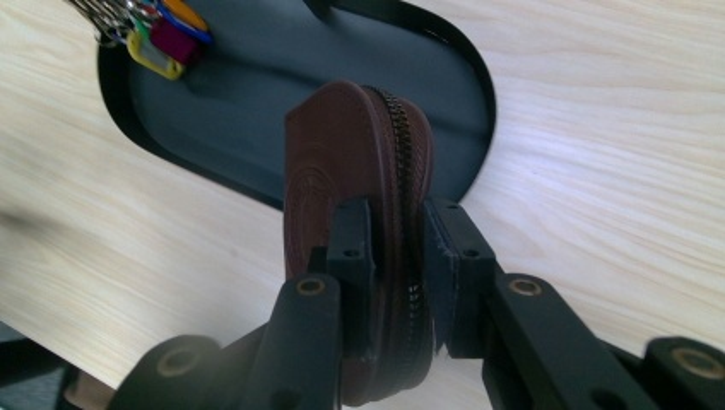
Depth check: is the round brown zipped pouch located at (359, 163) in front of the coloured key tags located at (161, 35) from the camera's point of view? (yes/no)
yes
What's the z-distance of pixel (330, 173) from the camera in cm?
14.3
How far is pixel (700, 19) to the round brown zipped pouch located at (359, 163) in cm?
24.9
